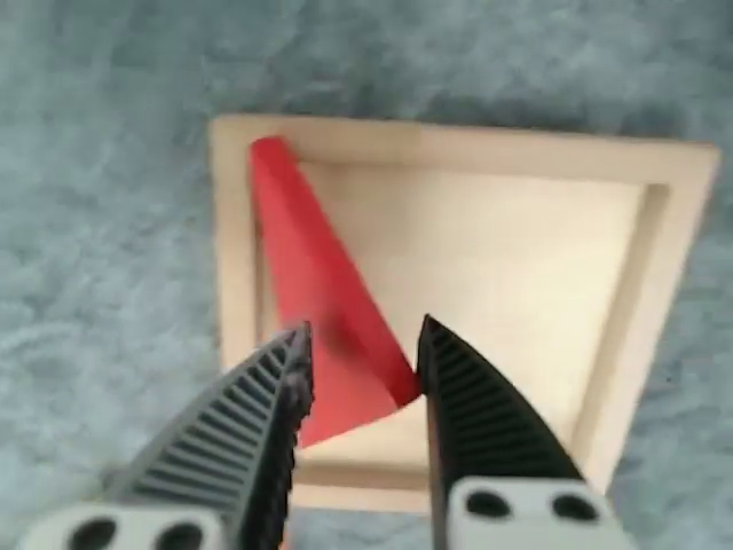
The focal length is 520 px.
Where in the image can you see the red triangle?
[322, 288]

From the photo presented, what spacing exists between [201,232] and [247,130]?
0.034 meters

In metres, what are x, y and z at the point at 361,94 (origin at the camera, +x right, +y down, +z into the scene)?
(-0.001, -0.047, 0.134)

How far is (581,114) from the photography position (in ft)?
0.441

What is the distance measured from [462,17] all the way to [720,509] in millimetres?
188

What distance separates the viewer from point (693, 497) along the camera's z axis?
0.182m

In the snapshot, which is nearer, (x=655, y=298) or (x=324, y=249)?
(x=324, y=249)

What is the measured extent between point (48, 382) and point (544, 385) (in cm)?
16.1

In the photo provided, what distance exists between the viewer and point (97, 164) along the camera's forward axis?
0.468 feet

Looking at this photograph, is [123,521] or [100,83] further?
[100,83]

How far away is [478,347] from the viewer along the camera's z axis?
0.161m

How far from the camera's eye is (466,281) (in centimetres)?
15.3

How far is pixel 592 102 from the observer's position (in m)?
0.133

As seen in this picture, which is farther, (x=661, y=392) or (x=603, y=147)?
(x=661, y=392)

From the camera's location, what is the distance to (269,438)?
0.293ft

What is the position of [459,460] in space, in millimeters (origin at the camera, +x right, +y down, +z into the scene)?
(15, 30, 84)

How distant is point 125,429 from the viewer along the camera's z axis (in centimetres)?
17.6
